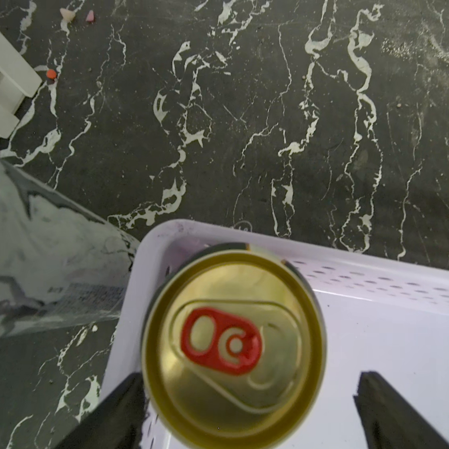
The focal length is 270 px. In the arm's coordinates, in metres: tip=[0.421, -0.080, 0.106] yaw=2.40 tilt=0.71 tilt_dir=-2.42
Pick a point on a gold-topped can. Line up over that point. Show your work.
Gold-topped can: pixel (233, 339)
Where the gripper would land: (256, 386)
Error right in the image ≈ -0.008 m
Error up in the image ≈ 0.017 m
Image right, in the arm's axes = (cos(yaw), sin(yaw)) = (cos(2.40), sin(2.40)) = (-0.737, 0.675)
Image up, in the arm's axes = (-sin(yaw), cos(yaw)) = (-0.675, -0.737)
Move = error right * image right + error up * image up = -0.008 * (-0.737, 0.675) + 0.017 * (-0.675, -0.737) = (-0.006, -0.018) m
Goal = tip + move = (0.421, -0.080) + (-0.006, -0.018) = (0.415, -0.098) m
Distance to move = sqrt((-0.006)^2 + (-0.018)^2) = 0.019 m
Lined up before the move (within 0.02 m)? 0.019 < 0.02, so yes
